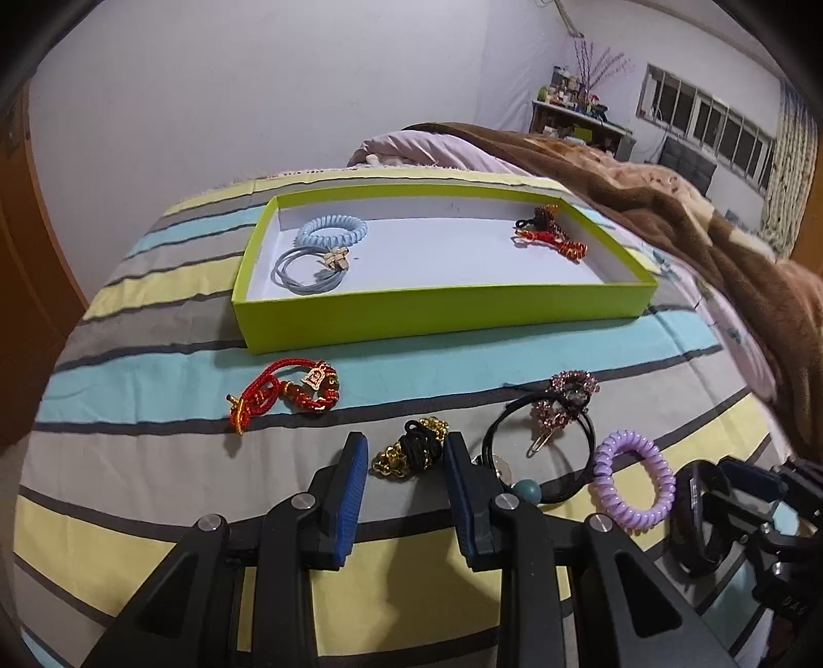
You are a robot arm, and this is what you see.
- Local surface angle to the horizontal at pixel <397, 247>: 1 deg
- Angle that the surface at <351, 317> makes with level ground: 87 deg
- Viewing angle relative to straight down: 44 deg
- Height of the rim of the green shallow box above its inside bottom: 3.3 cm
